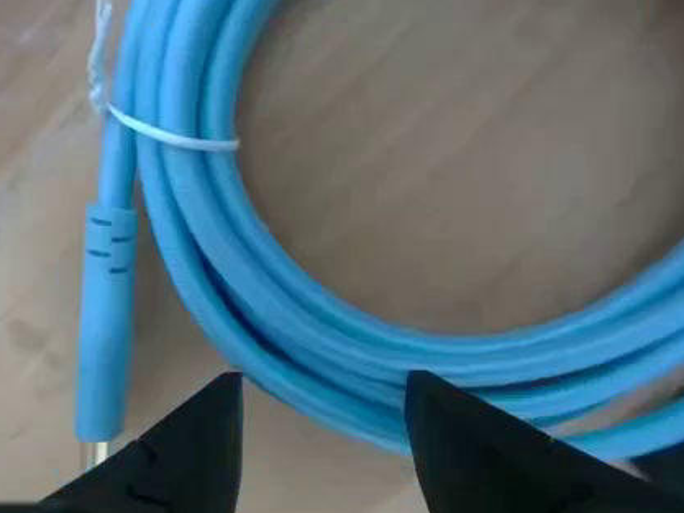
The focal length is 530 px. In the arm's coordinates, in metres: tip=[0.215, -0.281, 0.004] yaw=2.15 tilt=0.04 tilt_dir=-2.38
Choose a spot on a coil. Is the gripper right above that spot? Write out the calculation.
Coil: pixel (433, 308)
Where the gripper would land: (320, 378)
Offset right in the image ~ 0.025 m
Offset up in the image ~ 0.013 m
Image right, in the arm's axes = (cos(yaw), sin(yaw)) = (cos(2.15), sin(2.15)) = (-0.547, 0.837)
Image up, in the arm's axes = (-sin(yaw), cos(yaw)) = (-0.837, -0.547)
Move = offset right * image right + offset up * image up = 0.025 * (-0.547, 0.837) + 0.013 * (-0.837, -0.547) = (-0.025, 0.014) m
Goal = tip + move = (0.215, -0.281) + (-0.025, 0.014) = (0.190, -0.267) m
Distance to move = sqrt((-0.025)**2 + 0.014**2) = 0.029 m
Lined up (within 0.02 m)? 0.029 >= 0.02, so no
